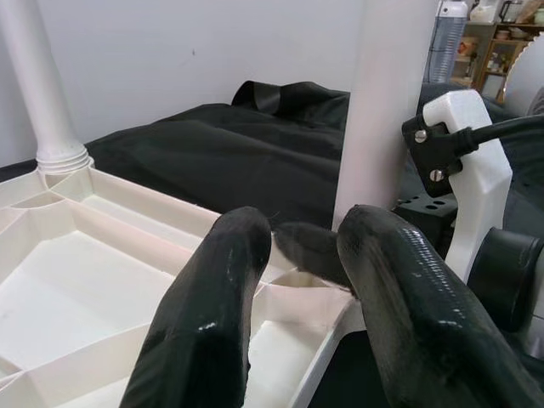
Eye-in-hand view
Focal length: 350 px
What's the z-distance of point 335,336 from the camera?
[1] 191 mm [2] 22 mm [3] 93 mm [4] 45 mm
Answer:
[1] 191 mm
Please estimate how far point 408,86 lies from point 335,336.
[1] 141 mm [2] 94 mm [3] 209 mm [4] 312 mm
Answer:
[1] 141 mm
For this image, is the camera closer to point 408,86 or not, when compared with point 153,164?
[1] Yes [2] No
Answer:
[1] Yes
